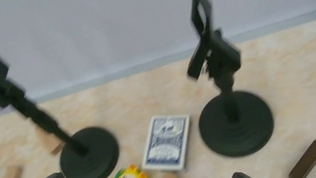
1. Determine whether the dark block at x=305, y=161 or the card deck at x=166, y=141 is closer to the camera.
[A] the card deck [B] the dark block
[B]
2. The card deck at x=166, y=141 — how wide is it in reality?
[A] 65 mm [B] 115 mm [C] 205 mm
[A]
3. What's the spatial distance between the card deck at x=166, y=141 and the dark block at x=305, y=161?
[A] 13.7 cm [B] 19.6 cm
[B]
